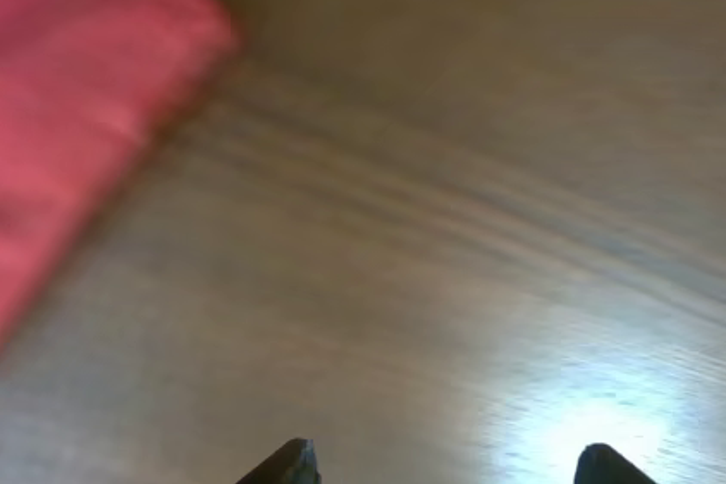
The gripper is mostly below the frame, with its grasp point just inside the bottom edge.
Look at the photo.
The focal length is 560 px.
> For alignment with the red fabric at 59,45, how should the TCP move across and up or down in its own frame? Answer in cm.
It's 14.7 cm to the left and 6.0 cm up.
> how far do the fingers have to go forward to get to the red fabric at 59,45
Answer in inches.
Roughly 5.9 in.
